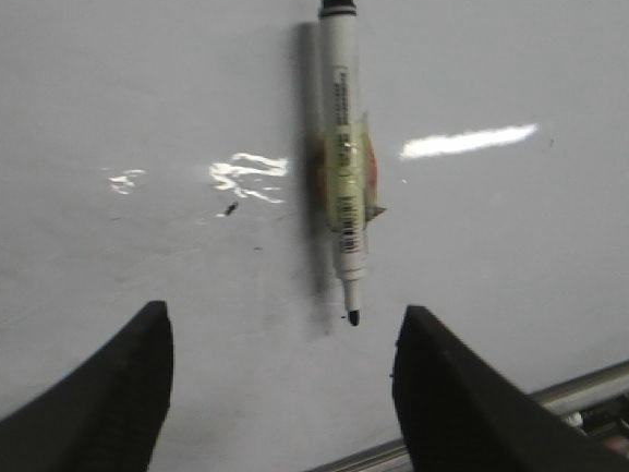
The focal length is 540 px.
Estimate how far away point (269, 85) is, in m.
0.232
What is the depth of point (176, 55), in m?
0.216
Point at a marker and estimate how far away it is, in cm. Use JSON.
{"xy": [346, 128], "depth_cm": 21.9}
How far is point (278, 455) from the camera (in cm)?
24.8
